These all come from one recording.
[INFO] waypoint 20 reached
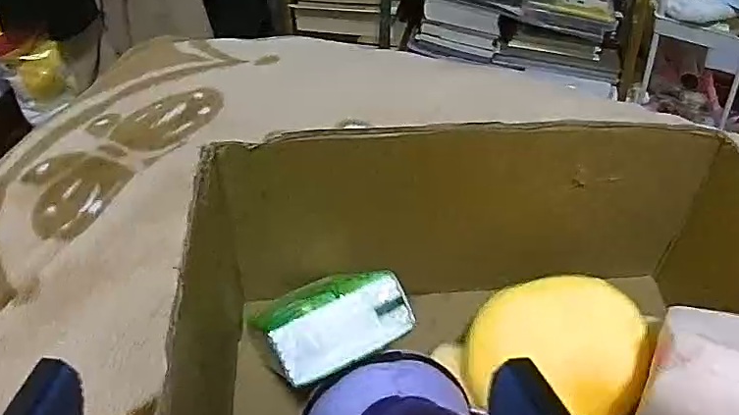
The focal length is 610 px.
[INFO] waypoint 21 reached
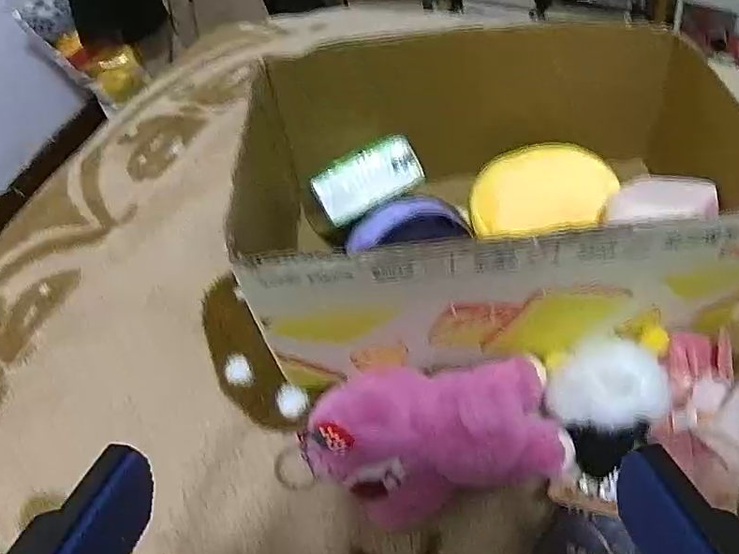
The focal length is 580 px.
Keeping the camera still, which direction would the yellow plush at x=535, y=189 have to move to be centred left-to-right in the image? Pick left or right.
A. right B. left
B. left
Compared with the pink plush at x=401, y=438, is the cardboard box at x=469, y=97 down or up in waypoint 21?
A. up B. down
A. up
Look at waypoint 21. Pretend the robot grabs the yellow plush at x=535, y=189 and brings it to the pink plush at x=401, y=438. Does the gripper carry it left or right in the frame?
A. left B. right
A. left
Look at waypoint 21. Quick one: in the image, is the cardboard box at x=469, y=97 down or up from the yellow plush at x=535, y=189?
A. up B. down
A. up
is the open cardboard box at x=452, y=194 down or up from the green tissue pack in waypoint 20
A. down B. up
B. up
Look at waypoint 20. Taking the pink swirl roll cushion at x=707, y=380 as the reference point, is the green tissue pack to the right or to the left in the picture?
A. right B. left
B. left
